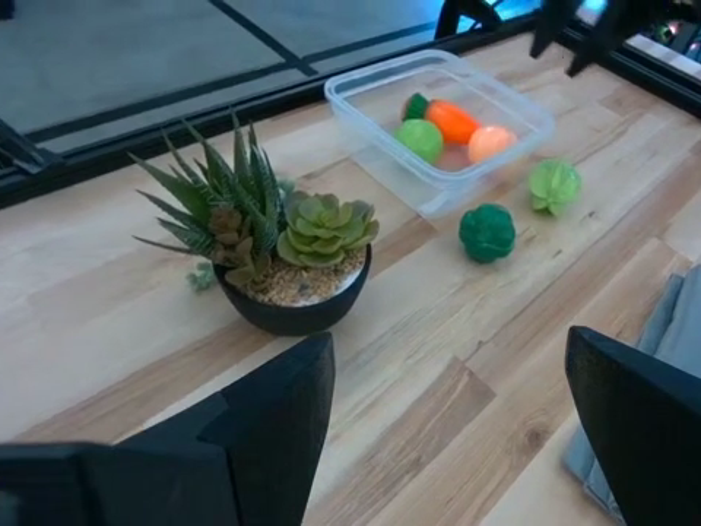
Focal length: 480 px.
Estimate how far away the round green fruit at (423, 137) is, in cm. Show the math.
Physical size ~ 4.7 cm
Edge pixels: (403, 123), (442, 152)
Size in the image = sqrt((442 - 403)**2 + (152 - 123)**2) = 49 px
Distance = focal length * physical size / size in the image = 480 * 4.7 / 49 = 46.0 cm
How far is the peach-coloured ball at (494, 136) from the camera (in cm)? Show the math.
Physical size ~ 4.2 cm
Edge pixels: (470, 149), (509, 130)
Size in the image = sqrt((509 - 470)**2 + (149 - 130)**2) = 43 px
Distance = focal length * physical size / size in the image = 480 * 4.2 / 43 = 46.9 cm
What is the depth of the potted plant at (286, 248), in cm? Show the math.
Physical size ~ 13.5 cm
Edge pixels: (173, 172), (357, 295)
Size in the image = sqrt((357 - 173)**2 + (295 - 172)**2) = 221 px
Distance = focal length * physical size / size in the image = 480 * 13.5 / 221 = 29.3 cm
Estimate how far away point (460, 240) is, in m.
0.424
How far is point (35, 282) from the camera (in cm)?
32.9
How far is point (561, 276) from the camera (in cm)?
41.4
